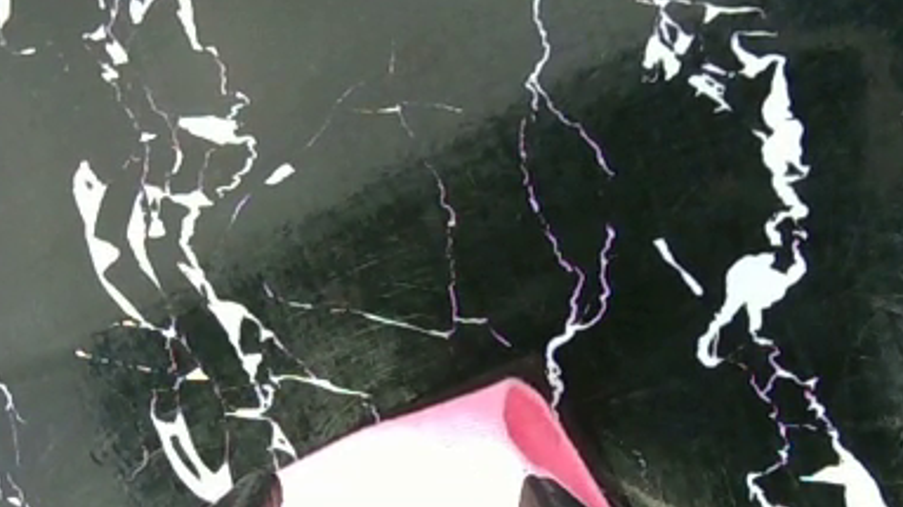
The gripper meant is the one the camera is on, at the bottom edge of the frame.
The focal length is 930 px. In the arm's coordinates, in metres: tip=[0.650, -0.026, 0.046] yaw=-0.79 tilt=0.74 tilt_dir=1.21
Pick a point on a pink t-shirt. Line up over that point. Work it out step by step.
Pink t-shirt: at (548, 437)
Going straight down, the gripper lands at: (450, 450)
Error right in the image ≈ 0.018 m
Error up in the image ≈ 0.004 m
Image right, in the arm's axes = (cos(yaw), sin(yaw)) = (cos(-0.79), sin(-0.79)) = (0.704, -0.710)
Image up, in the arm's axes = (-sin(yaw), cos(yaw)) = (0.710, 0.704)
Move = error right × image right + error up × image up = 0.018 × (0.704, -0.710) + 0.004 × (0.710, 0.704) = (0.016, -0.010) m
Target = tip + move = (0.650, -0.026) + (0.016, -0.010) = (0.666, -0.036) m
Length of the move = √(0.016² + (-0.010)²) = 0.019 m
Lined up before moving (within 0.02 m)? 0.019 < 0.02, so yes
